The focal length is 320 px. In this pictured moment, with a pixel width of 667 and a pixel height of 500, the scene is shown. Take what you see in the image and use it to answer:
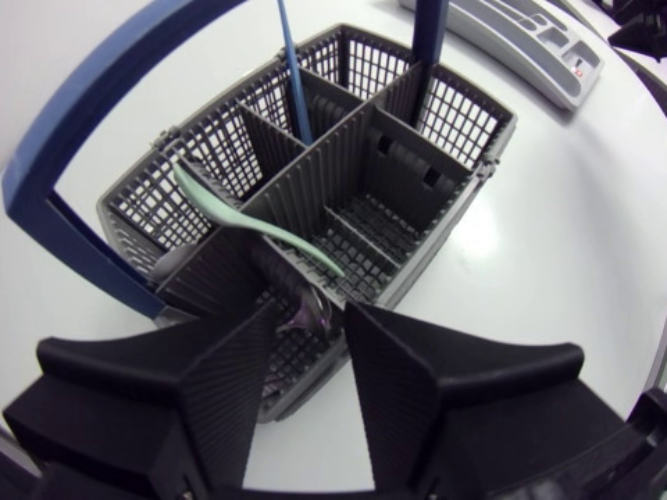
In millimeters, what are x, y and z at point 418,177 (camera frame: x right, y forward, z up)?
(54, 187, 44)

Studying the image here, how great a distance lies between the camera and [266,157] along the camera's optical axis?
0.207 metres

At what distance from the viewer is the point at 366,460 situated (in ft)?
0.650

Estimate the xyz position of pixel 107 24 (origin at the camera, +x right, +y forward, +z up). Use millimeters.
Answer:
(-372, 319, 372)

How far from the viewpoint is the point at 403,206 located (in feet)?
0.735

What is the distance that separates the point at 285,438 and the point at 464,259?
20.4cm

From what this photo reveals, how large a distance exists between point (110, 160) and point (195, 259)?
0.927 ft

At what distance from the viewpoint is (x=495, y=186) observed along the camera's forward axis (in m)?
0.279

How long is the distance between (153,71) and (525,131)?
51.8 centimetres

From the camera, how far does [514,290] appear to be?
24.3cm

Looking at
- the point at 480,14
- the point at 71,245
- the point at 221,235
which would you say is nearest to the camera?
the point at 71,245

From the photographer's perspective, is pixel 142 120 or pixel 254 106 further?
pixel 142 120

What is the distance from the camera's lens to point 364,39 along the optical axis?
0.193 meters

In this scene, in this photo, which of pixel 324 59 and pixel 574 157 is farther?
pixel 574 157

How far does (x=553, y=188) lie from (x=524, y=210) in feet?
0.198

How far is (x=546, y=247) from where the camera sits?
0.841ft

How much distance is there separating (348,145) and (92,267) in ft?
0.481

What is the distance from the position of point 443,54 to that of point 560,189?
0.780 feet

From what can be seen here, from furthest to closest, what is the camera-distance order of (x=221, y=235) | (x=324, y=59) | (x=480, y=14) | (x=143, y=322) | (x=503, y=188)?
(x=480, y=14) → (x=503, y=188) → (x=143, y=322) → (x=324, y=59) → (x=221, y=235)

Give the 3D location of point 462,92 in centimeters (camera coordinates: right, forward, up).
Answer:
(8.7, 17.6, 10.1)

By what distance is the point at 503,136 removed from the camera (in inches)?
6.09

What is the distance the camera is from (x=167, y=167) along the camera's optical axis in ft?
0.556

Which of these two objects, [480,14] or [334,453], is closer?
[334,453]
